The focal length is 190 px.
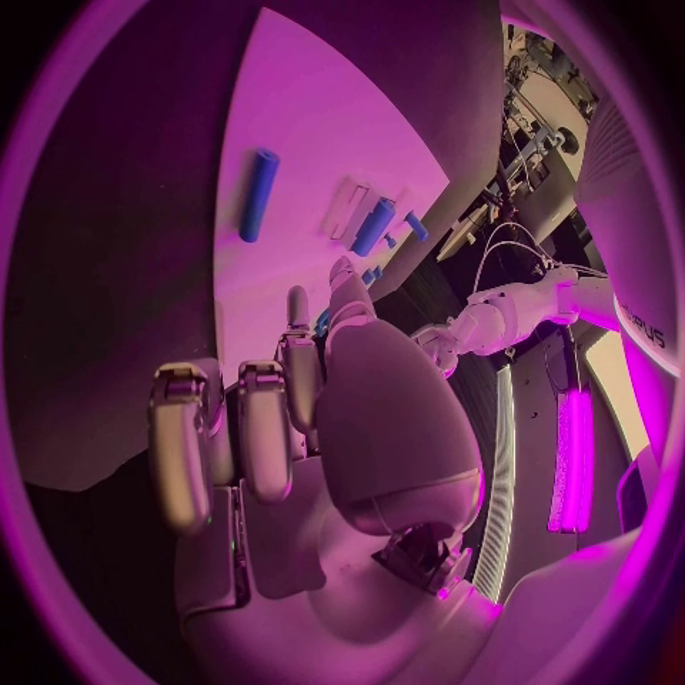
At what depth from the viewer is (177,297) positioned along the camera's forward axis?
0.121 meters

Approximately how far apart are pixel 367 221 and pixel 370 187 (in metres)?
0.034

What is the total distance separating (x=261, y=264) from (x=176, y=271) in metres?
0.080

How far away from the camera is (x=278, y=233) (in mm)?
155

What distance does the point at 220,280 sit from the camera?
14.4 centimetres

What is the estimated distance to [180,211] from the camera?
82 millimetres

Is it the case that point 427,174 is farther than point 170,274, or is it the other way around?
point 427,174

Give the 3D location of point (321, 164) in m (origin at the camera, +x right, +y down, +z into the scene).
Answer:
(-0.012, -0.110, 0.125)

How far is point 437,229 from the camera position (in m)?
0.513

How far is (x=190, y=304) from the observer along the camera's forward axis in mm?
138

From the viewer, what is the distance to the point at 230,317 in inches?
7.61

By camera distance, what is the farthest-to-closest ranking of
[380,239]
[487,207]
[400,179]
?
1. [487,207]
2. [380,239]
3. [400,179]

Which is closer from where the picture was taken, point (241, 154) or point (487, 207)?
point (241, 154)

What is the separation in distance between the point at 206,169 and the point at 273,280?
0.127 m

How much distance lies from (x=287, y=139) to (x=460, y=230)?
191.4 cm

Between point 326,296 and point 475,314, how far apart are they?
304 mm

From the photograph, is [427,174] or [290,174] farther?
[427,174]

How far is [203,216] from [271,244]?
69 millimetres

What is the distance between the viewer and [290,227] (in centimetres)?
15.8

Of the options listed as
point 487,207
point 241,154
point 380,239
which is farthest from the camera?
point 487,207

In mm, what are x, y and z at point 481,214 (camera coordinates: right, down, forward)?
(1261, -891, 1254)

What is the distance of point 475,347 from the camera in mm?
337

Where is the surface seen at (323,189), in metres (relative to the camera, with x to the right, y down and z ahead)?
(-0.012, -0.106, 0.147)
